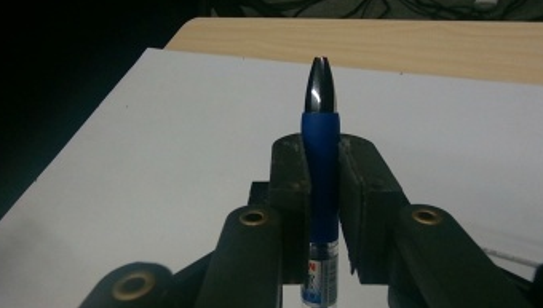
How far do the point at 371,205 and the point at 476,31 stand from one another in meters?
0.35

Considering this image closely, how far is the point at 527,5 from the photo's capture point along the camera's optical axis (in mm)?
1112

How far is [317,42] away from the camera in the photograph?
428 millimetres

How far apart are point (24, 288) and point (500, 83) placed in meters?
0.49

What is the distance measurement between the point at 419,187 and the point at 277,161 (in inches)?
7.94

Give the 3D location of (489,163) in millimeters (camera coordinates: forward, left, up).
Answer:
(244, -159, -7)

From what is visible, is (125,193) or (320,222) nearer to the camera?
(320,222)

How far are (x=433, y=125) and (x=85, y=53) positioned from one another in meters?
0.98

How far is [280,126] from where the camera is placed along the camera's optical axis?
1.141 ft

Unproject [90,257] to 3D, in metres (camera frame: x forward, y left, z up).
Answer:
(0.355, 0.179, -0.103)

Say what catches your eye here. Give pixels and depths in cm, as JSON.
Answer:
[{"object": "blue pen", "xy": [321, 152], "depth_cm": 9.6}]

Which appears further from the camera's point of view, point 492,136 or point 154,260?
point 154,260

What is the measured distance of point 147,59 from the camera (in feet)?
1.74

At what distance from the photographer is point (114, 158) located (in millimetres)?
430

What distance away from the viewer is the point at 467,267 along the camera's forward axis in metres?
0.06

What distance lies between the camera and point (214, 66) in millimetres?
452

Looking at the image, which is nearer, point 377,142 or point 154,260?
point 377,142

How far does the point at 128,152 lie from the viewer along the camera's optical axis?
1.394 feet
